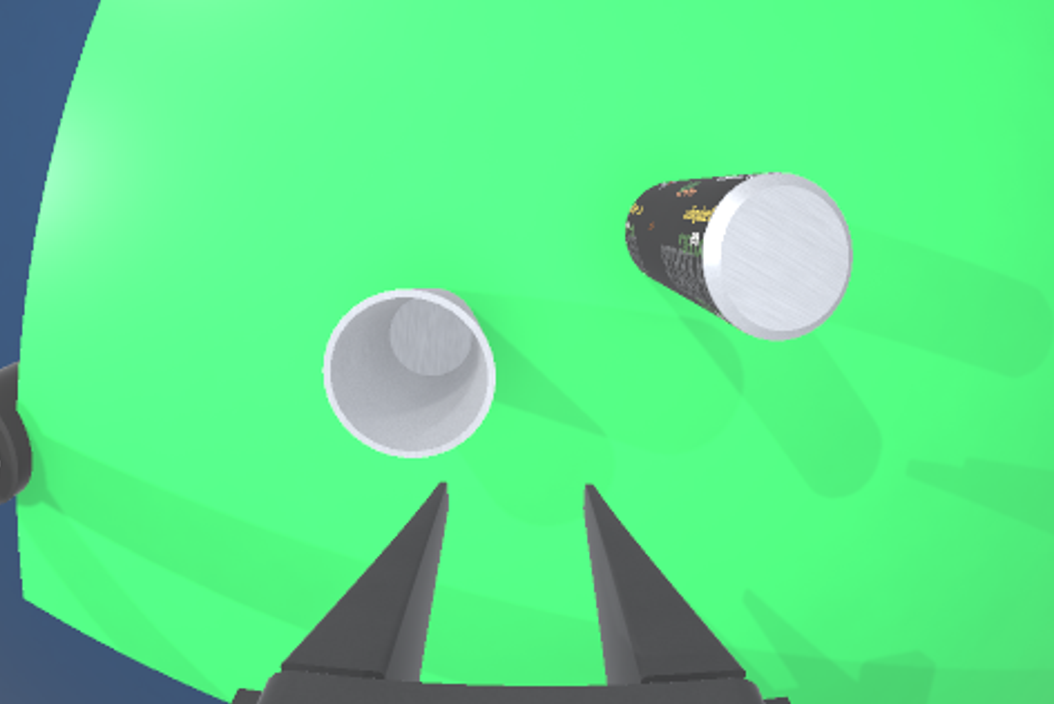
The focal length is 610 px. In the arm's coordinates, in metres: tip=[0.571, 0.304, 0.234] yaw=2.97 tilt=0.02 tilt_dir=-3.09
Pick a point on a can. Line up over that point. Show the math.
Can: at (746, 249)
Spot straight below the gripper: (512, 364)
Offset right in the image ≈ 0.067 m
Offset up in the image ≈ 0.074 m
Image right, in the arm's axes = (cos(yaw), sin(yaw)) = (cos(2.97), sin(2.97)) = (-0.985, 0.171)
Image up, in the arm's axes = (-sin(yaw), cos(yaw)) = (-0.171, -0.985)
Move = offset right × image right + offset up × image up = 0.067 × (-0.985, 0.171) + 0.074 × (-0.171, -0.985) = (-0.079, -0.061) m
Goal = tip + move = (0.571, 0.304) + (-0.079, -0.061) = (0.492, 0.243) m
Distance to move = √((-0.079)² + (-0.061)²) = 0.100 m
Lined up already (within 0.02 m)? 0.100 ≥ 0.02, so no
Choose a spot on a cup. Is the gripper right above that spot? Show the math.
Cup: at (409, 372)
Spot straight below the gripper: (512, 364)
Offset right in the image ≈ -0.053 m
Offset up in the image ≈ -0.003 m
Image right, in the arm's axes = (cos(yaw), sin(yaw)) = (cos(2.97), sin(2.97)) = (-0.985, 0.171)
Image up, in the arm's axes = (-sin(yaw), cos(yaw)) = (-0.171, -0.985)
Move = offset right × image right + offset up × image up = -0.053 × (-0.985, 0.171) + (-0.003) × (-0.171, -0.985) = (0.053, -0.006) m
Goal = tip + move = (0.571, 0.304) + (0.053, -0.006) = (0.624, 0.298) m
Distance to move = √(0.053² + (-0.006)²) = 0.053 m
Lined up (within 0.02 m)? 0.053 ≥ 0.02, so no
